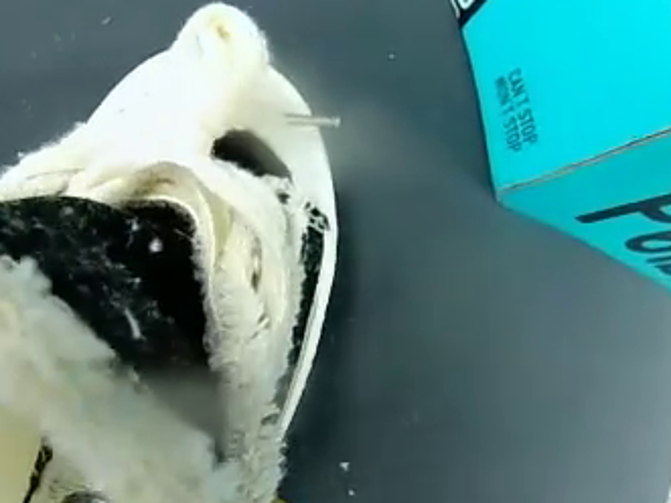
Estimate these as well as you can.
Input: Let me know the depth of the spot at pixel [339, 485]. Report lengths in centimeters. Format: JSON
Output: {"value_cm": 16.1}
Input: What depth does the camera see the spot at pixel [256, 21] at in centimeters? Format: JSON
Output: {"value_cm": 19.2}
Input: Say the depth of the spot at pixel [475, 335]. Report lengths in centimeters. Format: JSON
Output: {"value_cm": 20.6}
